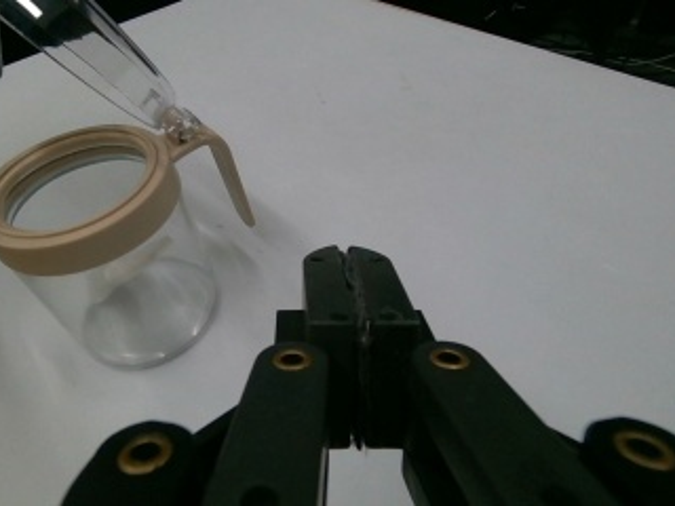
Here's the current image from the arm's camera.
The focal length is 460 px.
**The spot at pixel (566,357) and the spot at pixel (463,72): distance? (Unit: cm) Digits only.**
27.2

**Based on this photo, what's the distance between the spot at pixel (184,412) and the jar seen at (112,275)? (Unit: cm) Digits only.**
7.5

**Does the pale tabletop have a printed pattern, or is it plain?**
The tabletop is plain, with no printed pattern.

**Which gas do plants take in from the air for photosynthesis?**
Carbon dioxide

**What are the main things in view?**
An open clear jar, a black gripper, a white table

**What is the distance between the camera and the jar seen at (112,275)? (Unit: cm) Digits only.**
17.4

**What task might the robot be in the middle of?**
Possibly opening or closing a jar

